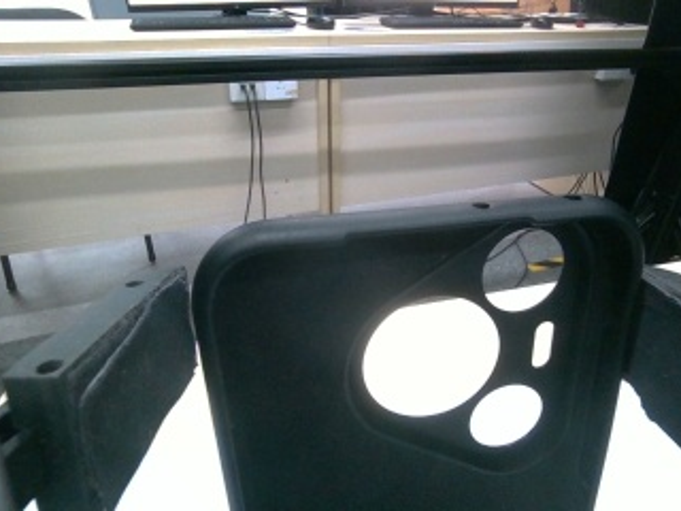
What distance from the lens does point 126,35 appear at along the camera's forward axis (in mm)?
1123

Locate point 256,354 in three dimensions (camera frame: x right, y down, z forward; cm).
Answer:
(-1.5, 1.7, 8.1)

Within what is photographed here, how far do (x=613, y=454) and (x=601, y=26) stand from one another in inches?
69.98

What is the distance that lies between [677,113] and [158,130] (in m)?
1.355

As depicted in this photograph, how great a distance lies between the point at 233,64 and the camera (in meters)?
0.801

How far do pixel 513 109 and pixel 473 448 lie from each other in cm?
159.4

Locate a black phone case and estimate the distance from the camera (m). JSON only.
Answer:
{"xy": [416, 363], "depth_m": 0.288}

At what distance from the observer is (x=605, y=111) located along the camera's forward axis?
1.621 meters

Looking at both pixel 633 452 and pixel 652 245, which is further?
pixel 652 245

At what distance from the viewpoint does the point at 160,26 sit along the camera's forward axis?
1239 millimetres

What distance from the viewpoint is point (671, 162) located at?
1.250m

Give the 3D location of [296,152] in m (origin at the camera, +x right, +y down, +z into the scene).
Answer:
(-0.124, -0.294, 1.321)

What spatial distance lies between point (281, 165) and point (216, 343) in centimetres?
128.1

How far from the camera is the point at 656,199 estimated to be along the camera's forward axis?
4.299 ft

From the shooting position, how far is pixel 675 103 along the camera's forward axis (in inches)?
46.10

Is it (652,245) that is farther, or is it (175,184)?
(652,245)

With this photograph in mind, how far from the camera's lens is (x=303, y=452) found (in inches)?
3.58
